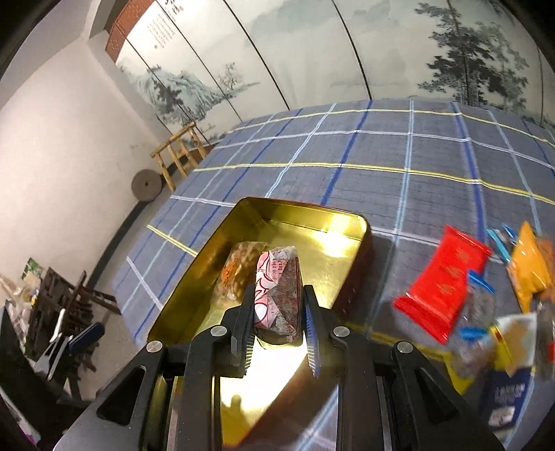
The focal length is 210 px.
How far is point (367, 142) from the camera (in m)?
0.324
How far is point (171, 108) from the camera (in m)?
1.538
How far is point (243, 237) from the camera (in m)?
0.296
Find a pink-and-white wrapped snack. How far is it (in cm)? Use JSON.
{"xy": [278, 288], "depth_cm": 10.2}
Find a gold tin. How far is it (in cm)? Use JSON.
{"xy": [194, 281], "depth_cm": 25.2}
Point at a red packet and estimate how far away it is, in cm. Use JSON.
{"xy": [442, 283], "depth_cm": 14.3}
